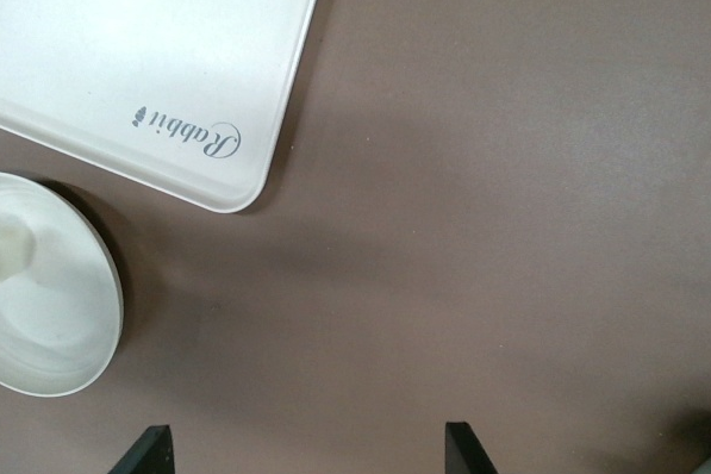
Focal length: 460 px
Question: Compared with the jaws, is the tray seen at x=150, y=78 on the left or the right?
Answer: left

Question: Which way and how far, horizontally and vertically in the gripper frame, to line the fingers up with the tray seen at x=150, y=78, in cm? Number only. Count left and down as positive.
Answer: 12.6, -17.5

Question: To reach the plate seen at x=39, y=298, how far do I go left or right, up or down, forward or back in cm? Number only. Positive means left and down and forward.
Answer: 25.6, 0.0, 25.0

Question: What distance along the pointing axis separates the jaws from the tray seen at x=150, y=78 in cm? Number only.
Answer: 19.4

